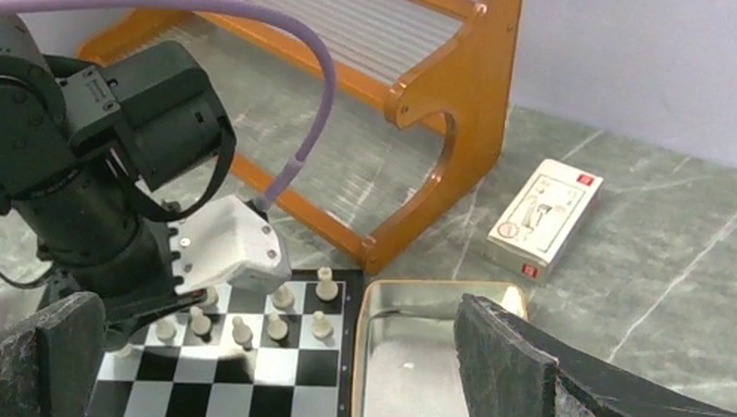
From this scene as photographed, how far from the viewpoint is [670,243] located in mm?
570

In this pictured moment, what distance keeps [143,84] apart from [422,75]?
20.8 centimetres

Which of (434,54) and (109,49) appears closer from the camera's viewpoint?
(434,54)

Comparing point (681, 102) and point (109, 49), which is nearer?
point (681, 102)

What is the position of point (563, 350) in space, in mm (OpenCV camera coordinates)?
(31, 23, 107)

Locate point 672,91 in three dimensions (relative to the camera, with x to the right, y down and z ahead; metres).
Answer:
(0.271, -0.105, 0.615)

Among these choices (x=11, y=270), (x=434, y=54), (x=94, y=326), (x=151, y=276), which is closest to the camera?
(x=94, y=326)

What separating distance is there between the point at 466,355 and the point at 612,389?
51 mm

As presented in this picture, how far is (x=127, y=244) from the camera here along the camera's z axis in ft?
1.19

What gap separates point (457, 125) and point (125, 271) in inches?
11.54

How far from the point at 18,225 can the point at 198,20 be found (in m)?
0.38

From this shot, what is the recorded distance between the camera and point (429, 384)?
48.6 cm

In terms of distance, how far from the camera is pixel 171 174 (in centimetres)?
34.9

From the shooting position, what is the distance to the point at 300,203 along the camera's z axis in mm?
591

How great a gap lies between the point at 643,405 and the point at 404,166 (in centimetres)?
57.0

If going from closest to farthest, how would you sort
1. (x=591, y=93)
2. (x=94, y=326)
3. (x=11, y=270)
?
(x=94, y=326) → (x=11, y=270) → (x=591, y=93)

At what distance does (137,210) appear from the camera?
1.203ft

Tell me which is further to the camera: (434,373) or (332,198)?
(332,198)

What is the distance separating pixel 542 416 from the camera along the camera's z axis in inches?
3.80

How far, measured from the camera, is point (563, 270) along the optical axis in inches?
21.88

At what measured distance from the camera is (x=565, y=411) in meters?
0.09

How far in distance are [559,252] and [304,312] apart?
0.695ft

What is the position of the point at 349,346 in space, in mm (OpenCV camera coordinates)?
(-16, 106, 495)
